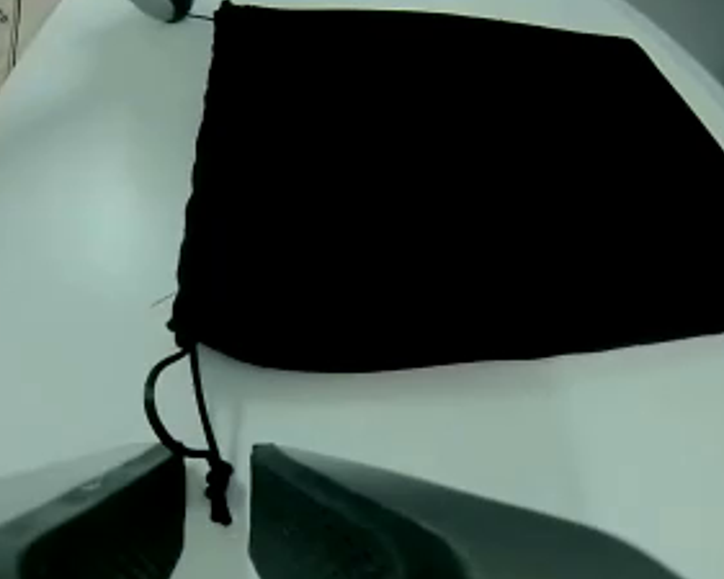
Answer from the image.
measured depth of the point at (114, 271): 12.4 cm.
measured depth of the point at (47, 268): 11.8 cm.
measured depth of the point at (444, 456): 11.9 cm.
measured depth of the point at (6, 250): 11.7 cm.
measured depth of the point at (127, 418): 10.2 cm.
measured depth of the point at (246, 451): 10.7 cm.
